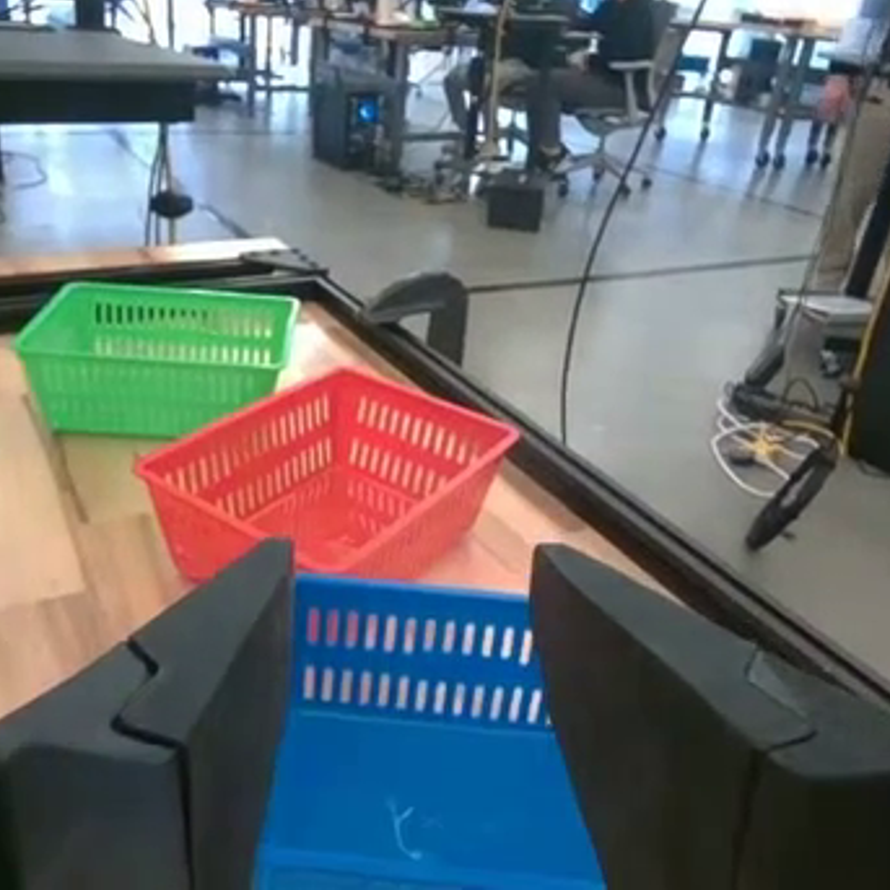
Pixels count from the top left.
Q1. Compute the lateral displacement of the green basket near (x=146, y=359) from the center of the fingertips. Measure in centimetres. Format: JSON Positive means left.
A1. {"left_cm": 12}

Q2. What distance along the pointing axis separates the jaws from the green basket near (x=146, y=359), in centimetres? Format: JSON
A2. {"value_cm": 35}

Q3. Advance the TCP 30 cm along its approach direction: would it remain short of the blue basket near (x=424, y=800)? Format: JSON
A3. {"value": false}

